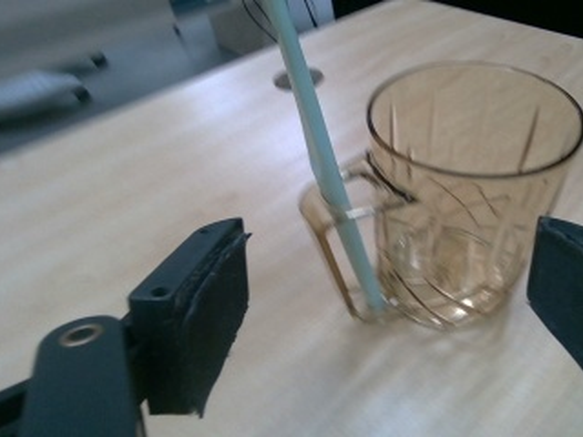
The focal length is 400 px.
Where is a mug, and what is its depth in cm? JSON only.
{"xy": [478, 182], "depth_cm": 12.2}
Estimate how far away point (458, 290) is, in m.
0.17
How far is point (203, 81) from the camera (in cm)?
39.9
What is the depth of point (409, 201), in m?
0.14
